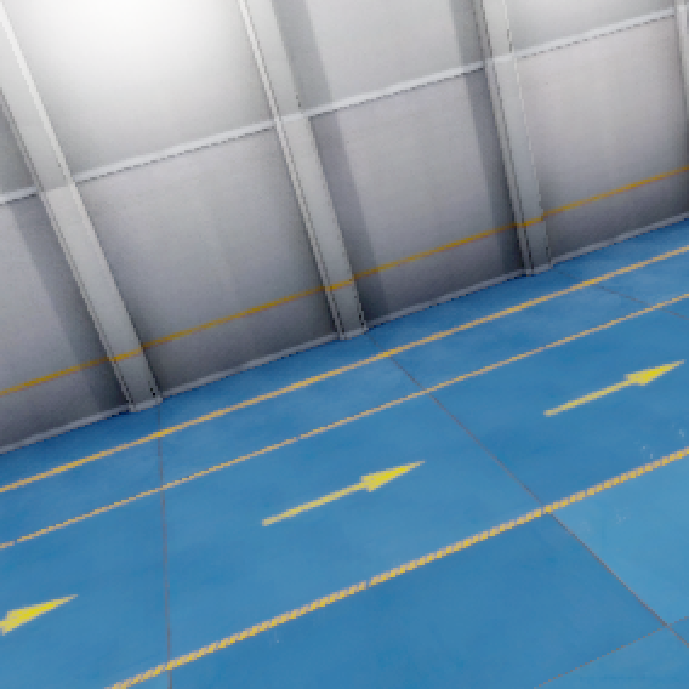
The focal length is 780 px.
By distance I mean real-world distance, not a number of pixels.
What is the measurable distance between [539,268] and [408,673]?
34.5 ft

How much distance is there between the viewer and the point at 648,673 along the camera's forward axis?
5.57 metres

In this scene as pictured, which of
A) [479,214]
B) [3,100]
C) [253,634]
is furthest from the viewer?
[479,214]

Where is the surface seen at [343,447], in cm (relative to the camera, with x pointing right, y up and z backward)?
(2, -142, -1055)

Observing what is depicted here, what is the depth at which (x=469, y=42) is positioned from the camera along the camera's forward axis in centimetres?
1409

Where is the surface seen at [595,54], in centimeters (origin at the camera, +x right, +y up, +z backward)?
(483, 550, -1468)

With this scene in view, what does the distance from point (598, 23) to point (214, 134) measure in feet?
24.5

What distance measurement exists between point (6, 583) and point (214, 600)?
10.5 ft

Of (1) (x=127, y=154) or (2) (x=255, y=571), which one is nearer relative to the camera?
(2) (x=255, y=571)

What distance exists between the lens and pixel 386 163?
14326 millimetres

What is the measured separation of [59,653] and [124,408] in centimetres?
677

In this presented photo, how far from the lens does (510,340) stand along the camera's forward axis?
12.4 m

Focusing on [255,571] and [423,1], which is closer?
[255,571]

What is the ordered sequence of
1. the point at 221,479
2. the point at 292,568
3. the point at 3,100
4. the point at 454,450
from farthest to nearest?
1. the point at 3,100
2. the point at 221,479
3. the point at 454,450
4. the point at 292,568

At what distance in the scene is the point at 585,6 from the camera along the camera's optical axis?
567 inches

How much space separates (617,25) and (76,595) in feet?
43.9

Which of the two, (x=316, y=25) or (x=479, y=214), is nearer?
(x=316, y=25)

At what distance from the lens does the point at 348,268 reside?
47.4 feet

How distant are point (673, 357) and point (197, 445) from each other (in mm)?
7072

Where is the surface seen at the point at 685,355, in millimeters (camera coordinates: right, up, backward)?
(4667, -157, -10225)

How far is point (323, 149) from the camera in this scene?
14010 millimetres

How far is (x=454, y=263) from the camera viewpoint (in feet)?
49.6

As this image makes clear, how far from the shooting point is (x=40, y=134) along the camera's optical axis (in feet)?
41.8
